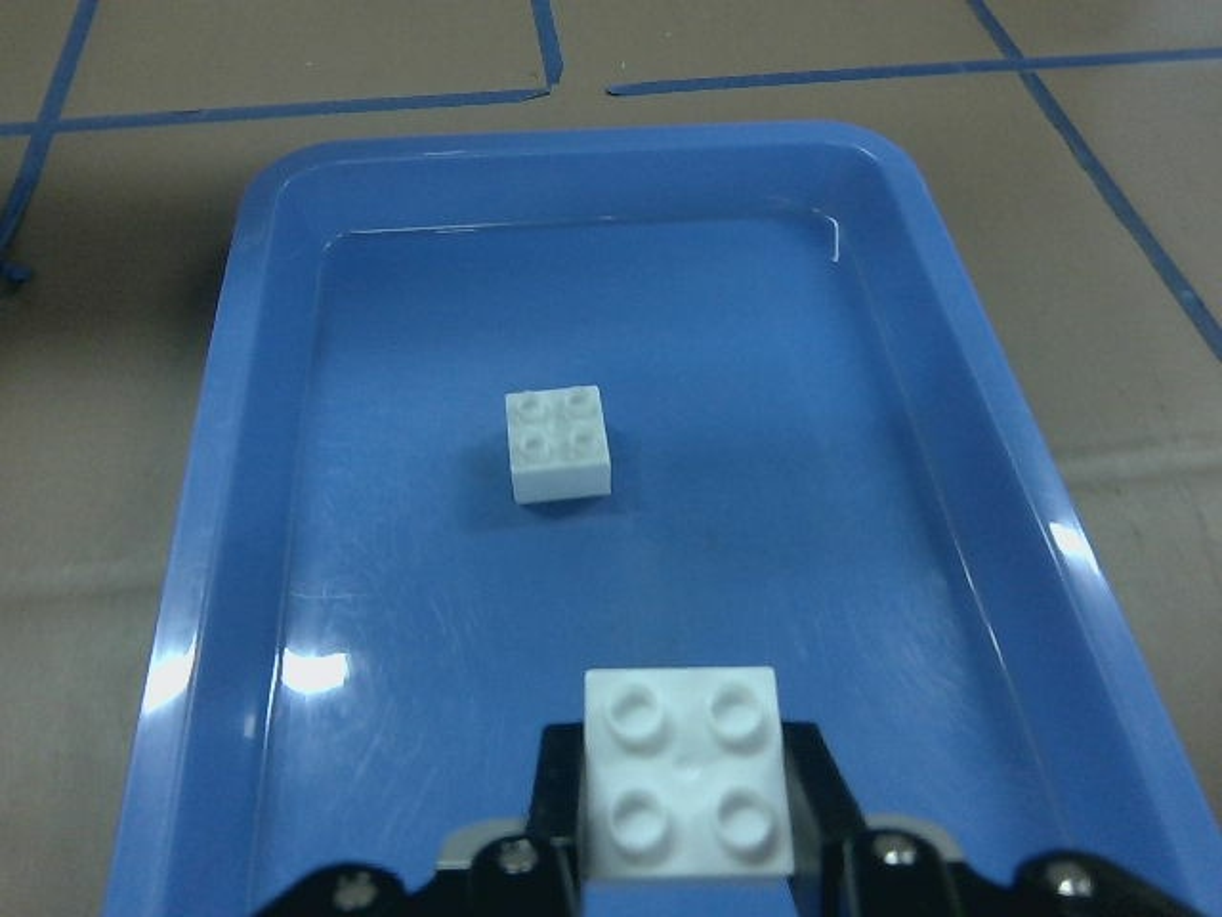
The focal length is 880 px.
Planning a pinch grasp: is the block located at <684, 749> narrower than the 4.8 centimeters finger gap? Return a boolean.
=> True
Tell me the distance from the viewpoint to the block located at <684, 749>. In cm, please. Digits only.
=> 14
